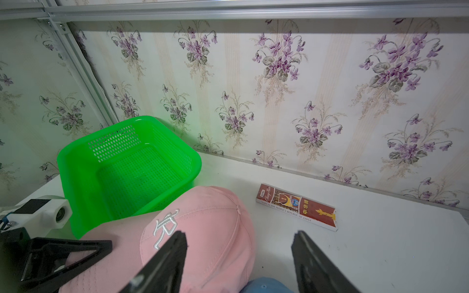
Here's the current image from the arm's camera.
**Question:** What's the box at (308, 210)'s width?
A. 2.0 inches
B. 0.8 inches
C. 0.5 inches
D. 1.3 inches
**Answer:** A. 2.0 inches

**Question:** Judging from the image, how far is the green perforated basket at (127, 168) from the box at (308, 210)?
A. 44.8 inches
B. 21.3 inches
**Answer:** B. 21.3 inches

